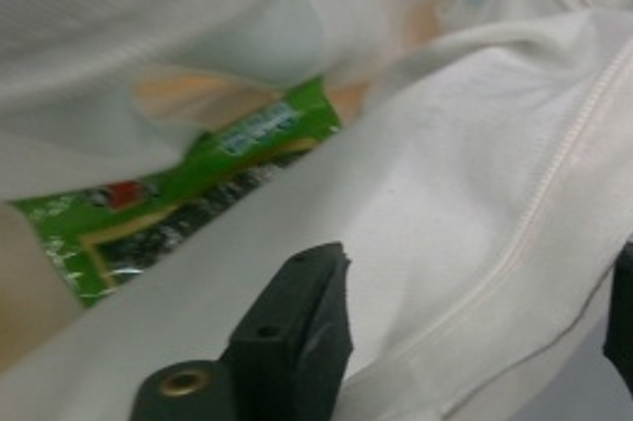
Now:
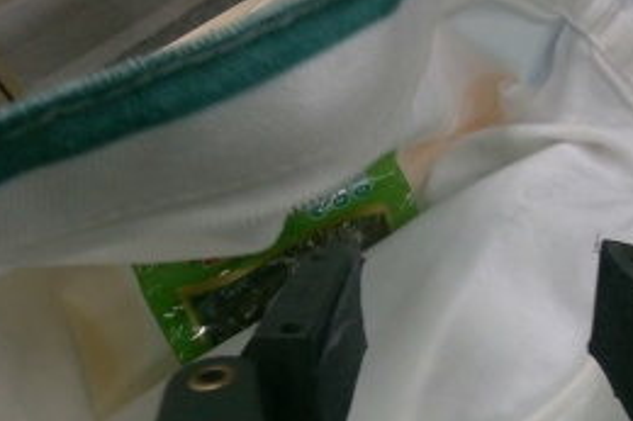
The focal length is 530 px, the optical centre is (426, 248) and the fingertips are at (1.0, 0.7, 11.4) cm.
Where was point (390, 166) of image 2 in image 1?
[317, 98]
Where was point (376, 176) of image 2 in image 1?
[301, 109]
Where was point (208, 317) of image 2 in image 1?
[117, 263]
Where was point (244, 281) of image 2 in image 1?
[159, 225]
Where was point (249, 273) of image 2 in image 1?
[164, 218]
